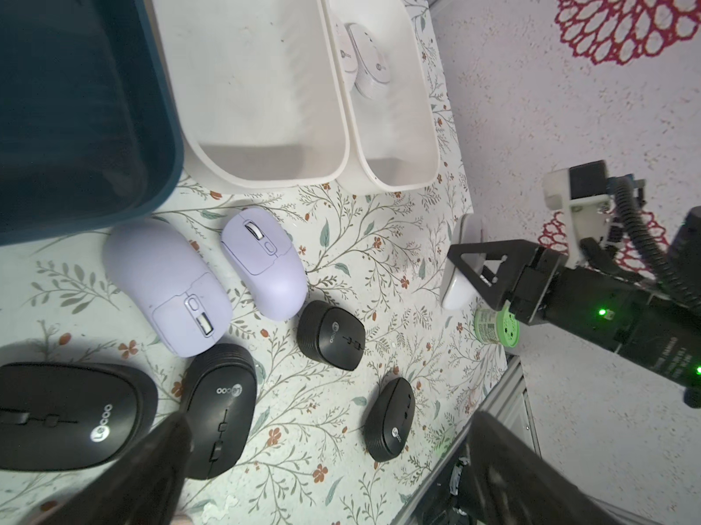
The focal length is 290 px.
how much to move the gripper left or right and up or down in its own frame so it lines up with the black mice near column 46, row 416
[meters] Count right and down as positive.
-0.171, +0.068
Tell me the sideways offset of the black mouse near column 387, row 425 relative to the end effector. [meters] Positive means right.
+0.064
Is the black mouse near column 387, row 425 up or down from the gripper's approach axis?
down
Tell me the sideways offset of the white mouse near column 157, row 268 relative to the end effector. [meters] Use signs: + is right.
-0.129
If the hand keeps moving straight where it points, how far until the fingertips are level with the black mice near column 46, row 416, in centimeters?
5.3
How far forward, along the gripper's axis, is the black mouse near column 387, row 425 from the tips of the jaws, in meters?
0.166
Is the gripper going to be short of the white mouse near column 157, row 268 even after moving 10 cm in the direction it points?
Yes
